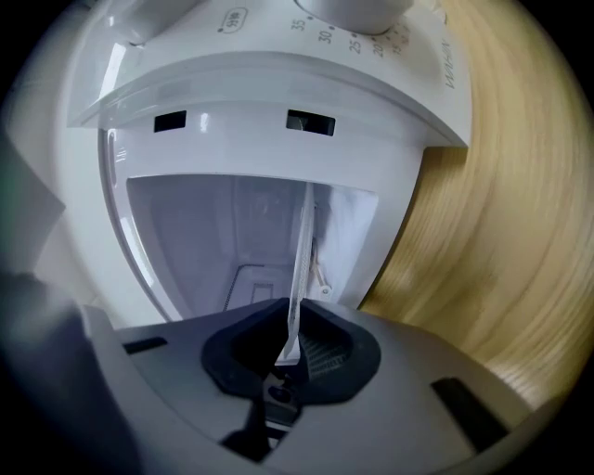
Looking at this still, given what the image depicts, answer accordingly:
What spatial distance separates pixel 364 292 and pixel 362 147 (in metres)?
0.124

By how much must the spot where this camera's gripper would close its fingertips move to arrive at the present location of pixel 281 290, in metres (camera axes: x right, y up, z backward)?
(-0.034, -0.108, -0.268)

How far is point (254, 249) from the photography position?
40.4cm

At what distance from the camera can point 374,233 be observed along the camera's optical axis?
0.304 ft

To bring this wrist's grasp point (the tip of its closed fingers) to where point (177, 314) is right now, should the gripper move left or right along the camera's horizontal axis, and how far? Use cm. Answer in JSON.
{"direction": "left", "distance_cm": 13.4}

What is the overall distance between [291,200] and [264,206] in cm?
7.0

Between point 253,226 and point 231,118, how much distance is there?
13.00 inches

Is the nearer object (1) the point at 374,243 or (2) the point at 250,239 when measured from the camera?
(1) the point at 374,243

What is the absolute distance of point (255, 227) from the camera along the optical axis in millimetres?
374

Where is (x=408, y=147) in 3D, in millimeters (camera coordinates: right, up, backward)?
(70, 54, -65)

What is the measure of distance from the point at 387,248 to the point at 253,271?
1.244ft

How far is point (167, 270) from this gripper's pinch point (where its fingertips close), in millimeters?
127

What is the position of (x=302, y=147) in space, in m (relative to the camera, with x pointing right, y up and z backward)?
(0.003, 0.044, -0.065)

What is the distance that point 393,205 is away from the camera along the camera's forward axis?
83 mm

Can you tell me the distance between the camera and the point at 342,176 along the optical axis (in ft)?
0.241

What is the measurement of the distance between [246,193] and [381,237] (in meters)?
0.311

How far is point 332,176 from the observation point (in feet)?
0.240

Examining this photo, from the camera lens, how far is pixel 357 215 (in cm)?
10.4

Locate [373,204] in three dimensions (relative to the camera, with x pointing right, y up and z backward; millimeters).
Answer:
(51, 19, -85)

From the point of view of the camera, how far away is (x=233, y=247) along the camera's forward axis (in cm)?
36.8

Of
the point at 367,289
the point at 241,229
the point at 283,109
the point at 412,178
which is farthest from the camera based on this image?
the point at 241,229

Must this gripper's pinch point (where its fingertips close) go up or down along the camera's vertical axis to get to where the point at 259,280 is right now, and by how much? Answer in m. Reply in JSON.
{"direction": "down", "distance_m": 0.084}

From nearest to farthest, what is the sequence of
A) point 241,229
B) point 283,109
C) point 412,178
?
point 283,109
point 412,178
point 241,229

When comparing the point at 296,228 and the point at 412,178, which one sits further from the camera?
the point at 296,228

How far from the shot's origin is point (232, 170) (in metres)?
0.067

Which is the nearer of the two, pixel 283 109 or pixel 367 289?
pixel 283 109
